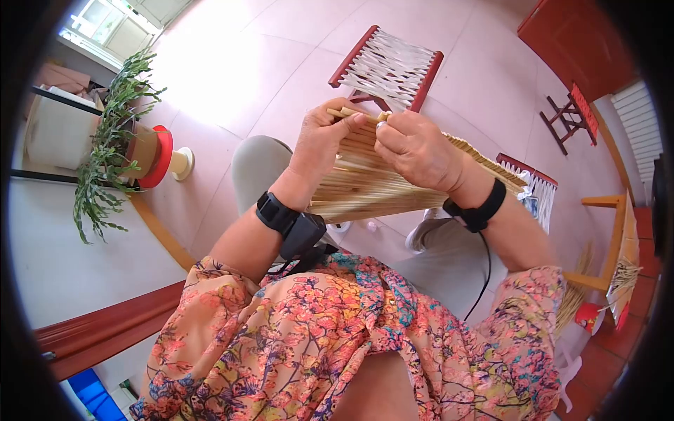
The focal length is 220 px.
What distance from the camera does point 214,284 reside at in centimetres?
21.8

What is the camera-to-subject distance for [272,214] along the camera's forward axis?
0.258 meters

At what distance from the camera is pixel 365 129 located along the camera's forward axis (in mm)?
263

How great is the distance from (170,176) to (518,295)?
133.1 cm

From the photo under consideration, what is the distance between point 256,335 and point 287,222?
14.3 centimetres

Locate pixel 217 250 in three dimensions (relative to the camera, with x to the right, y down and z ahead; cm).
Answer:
(-16.5, 5.9, 25.8)

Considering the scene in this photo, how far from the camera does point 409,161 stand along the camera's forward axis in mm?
214

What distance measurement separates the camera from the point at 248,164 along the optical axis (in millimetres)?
393

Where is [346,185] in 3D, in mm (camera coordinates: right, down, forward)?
(15, -43, 408)

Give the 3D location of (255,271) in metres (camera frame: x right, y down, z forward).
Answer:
(-0.114, 0.087, 0.271)

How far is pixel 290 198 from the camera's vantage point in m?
0.262

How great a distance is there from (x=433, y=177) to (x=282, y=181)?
0.182 meters

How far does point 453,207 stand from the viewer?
0.284 m

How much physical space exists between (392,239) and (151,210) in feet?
4.205

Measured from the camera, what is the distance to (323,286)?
22.9 cm

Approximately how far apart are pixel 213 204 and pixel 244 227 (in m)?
0.794

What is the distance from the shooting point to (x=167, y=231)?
0.855m
